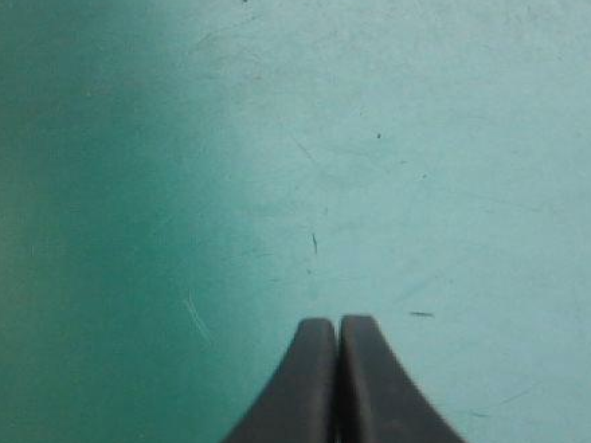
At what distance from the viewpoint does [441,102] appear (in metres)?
0.302

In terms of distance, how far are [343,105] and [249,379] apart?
130mm

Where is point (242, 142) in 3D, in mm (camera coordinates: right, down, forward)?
(-24, -35, 297)

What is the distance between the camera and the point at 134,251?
277 millimetres

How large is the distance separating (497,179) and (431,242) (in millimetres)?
43

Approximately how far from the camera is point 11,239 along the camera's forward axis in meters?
0.281

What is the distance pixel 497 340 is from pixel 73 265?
6.70 inches

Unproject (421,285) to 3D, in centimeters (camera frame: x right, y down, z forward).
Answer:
(5.0, 2.6, 26.4)

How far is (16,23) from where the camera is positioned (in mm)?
332

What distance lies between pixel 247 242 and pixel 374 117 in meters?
0.083

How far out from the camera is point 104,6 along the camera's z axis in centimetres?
33.5

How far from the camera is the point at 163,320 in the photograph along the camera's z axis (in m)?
0.263

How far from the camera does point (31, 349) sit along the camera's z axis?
10.29 inches

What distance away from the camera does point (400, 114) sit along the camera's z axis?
11.80 inches

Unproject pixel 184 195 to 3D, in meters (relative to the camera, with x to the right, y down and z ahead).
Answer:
(-0.047, -0.011, 0.287)

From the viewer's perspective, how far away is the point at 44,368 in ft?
0.846

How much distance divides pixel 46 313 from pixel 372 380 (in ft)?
0.672

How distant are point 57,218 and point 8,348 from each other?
55 millimetres
